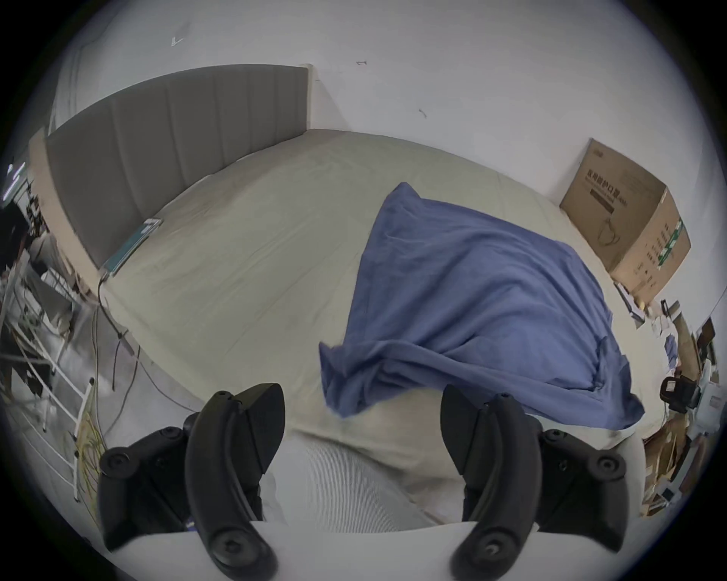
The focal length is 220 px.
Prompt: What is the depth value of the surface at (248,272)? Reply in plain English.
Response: The depth of the surface at (248,272) is 25.3cm.

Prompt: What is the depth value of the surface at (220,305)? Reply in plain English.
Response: The depth of the surface at (220,305) is 21.7cm.

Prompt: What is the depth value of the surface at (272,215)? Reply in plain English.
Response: The depth of the surface at (272,215) is 34.0cm.

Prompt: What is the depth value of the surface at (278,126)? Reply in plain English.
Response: The depth of the surface at (278,126) is 66.4cm.

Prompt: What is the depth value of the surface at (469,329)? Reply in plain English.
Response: The depth of the surface at (469,329) is 21.1cm.

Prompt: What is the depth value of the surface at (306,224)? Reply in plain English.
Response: The depth of the surface at (306,224) is 33.1cm.

